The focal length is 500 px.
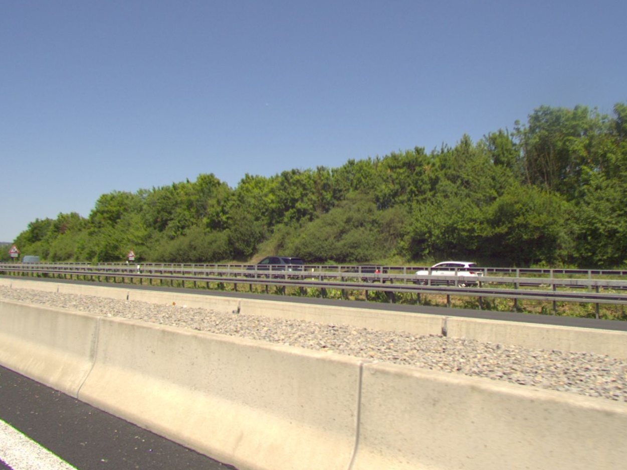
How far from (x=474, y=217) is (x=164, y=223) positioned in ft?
173

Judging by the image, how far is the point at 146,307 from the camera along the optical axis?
8.66 meters

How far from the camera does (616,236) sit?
3425cm

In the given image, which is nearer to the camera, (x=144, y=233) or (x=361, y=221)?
(x=361, y=221)

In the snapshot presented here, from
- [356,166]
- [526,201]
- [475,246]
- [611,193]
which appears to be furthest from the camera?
[356,166]

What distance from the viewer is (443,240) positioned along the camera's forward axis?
42.9 meters

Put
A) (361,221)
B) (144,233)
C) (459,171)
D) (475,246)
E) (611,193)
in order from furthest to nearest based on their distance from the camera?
(144,233) → (361,221) → (459,171) → (475,246) → (611,193)

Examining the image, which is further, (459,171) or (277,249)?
(277,249)

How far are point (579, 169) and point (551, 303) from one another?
29.3 meters

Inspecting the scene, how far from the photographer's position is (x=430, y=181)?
4756cm

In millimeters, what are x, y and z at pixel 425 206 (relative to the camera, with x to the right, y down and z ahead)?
(9905, -2462, 44289)

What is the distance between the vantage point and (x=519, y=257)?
126 ft

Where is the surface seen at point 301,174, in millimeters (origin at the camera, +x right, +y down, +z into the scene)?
(-1455, -7091, 61401)

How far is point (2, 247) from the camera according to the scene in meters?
60.5

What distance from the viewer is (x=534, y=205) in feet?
120

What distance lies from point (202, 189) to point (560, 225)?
5368 cm

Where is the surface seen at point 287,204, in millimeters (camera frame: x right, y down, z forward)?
(-3177, -3642, 61168)

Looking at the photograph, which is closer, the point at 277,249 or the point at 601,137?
the point at 601,137

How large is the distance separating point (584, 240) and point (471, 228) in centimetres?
823

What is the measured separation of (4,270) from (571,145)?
57.4 metres

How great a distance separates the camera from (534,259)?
36.8 meters

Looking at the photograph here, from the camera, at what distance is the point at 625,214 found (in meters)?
34.2

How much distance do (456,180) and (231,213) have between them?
31.6 metres
